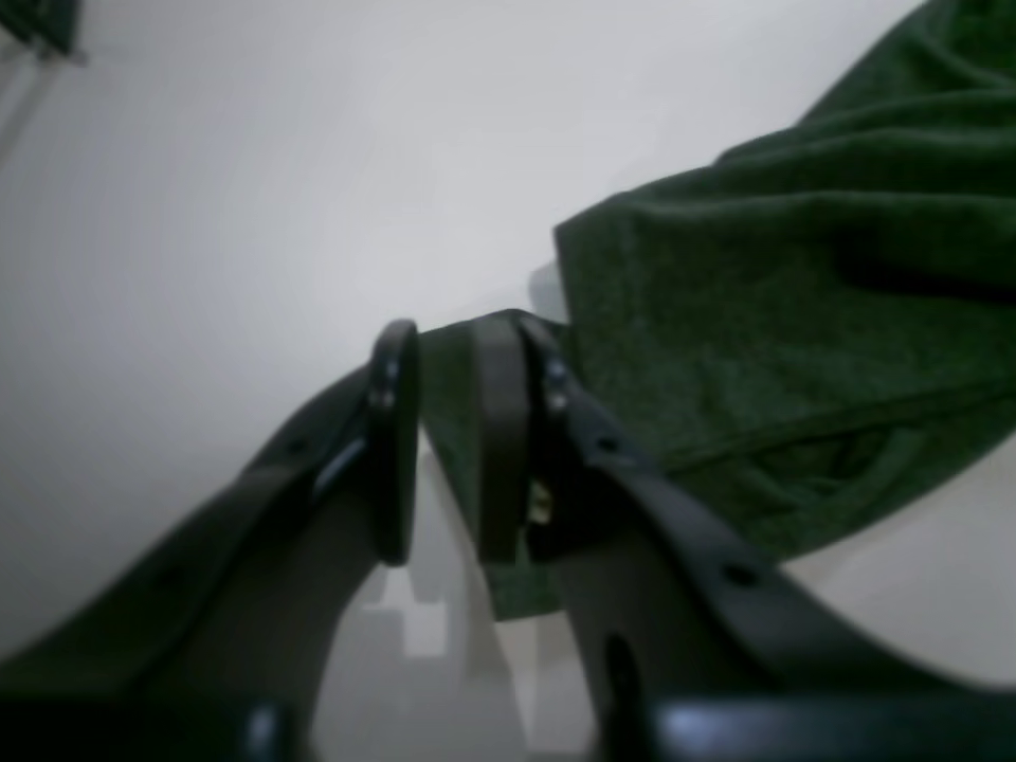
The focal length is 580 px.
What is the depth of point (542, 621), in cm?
16.8
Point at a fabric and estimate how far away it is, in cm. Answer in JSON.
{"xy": [845, 294], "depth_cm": 15.9}
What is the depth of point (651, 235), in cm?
16.0
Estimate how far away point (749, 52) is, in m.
0.178
